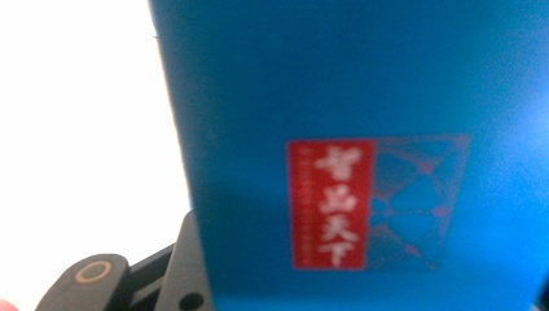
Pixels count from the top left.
the red label how wide
Answer: Just about 1.4 cm.
For this image, determine the depth of the red label.
Answer: Around 4.8 cm.
From the camera, how far is the blue cover?
Answer: Close to 4.2 cm.
